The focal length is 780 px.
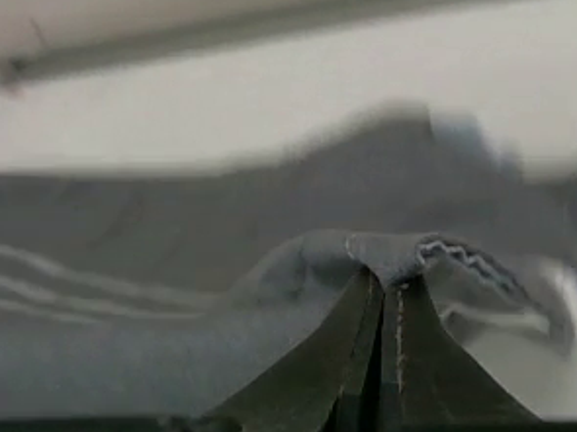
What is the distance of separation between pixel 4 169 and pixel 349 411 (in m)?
0.815

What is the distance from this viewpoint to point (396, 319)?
111mm

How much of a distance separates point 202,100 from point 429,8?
213 mm

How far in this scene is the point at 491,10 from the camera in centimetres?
54.4

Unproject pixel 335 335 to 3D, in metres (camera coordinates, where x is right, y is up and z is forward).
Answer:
(0.007, -0.016, 0.106)

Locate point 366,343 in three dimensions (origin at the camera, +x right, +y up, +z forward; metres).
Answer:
(0.011, -0.017, 0.103)

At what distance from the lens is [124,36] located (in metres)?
0.821

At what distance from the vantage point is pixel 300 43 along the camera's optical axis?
0.645 metres

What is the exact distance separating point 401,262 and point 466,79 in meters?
0.410

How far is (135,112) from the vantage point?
73.3 cm

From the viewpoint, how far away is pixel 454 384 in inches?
3.41

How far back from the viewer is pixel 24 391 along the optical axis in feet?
1.181

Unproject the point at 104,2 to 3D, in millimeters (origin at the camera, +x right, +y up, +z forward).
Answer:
(-174, 206, 772)

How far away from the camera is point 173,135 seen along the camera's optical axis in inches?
26.98

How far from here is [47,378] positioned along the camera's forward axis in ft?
1.153
